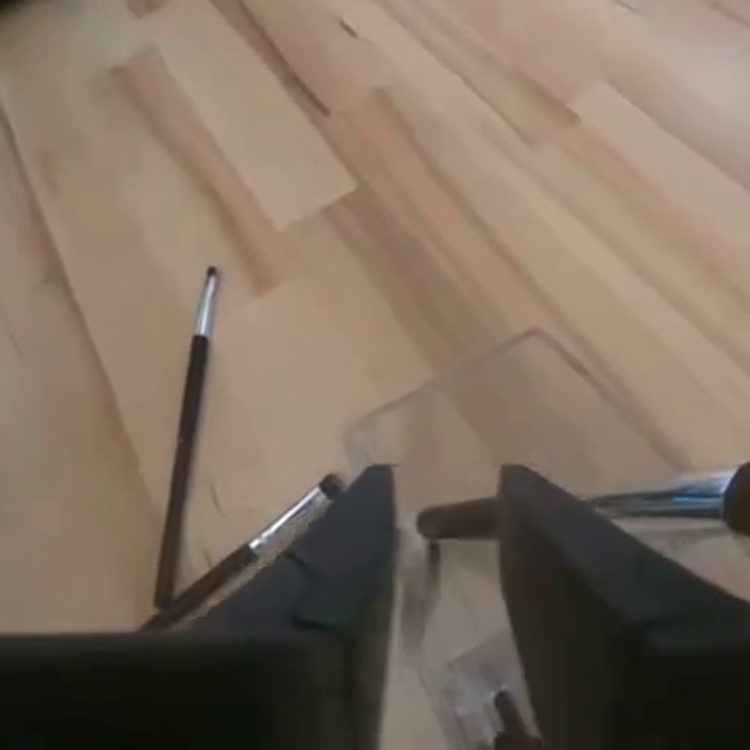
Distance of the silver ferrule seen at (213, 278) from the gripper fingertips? 8.3in
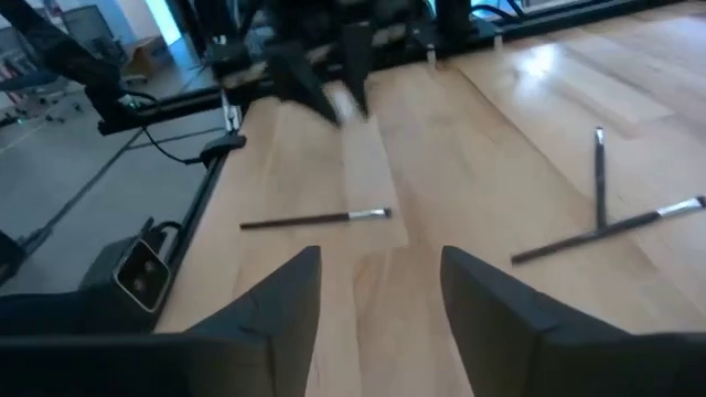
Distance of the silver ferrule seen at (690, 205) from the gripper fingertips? 10.2in
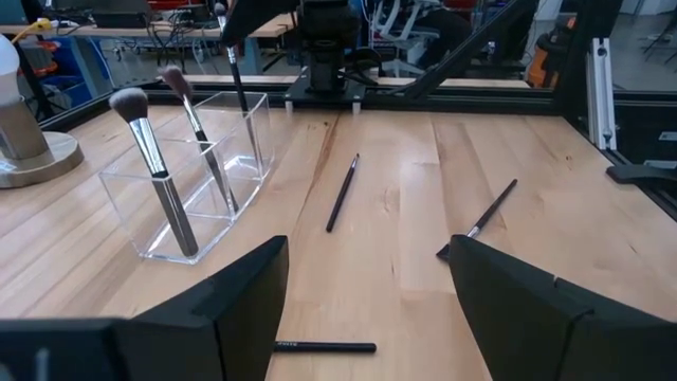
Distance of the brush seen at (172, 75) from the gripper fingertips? 11.0in
